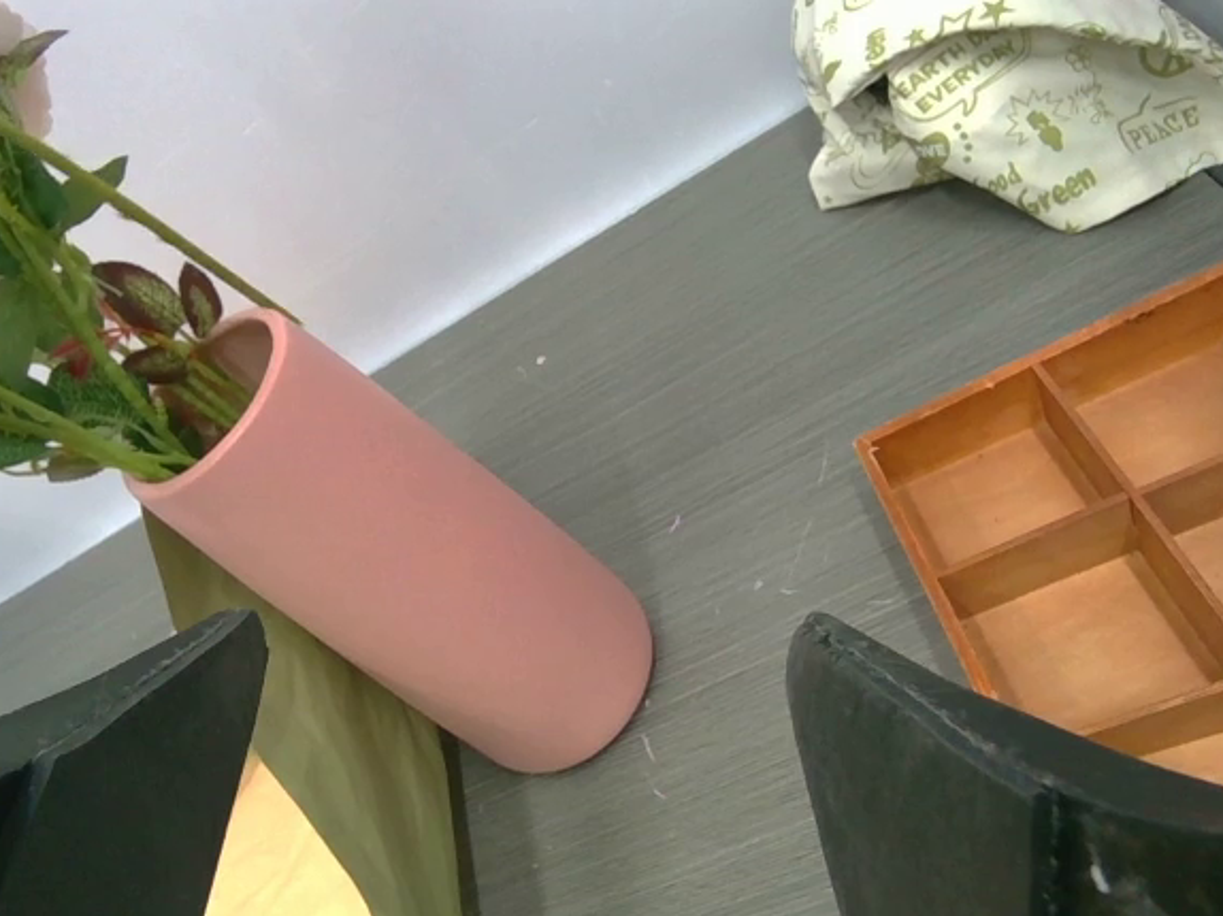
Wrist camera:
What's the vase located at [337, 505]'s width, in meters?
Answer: ~0.100 meters
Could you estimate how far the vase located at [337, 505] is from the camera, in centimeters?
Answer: ~34.4 centimeters
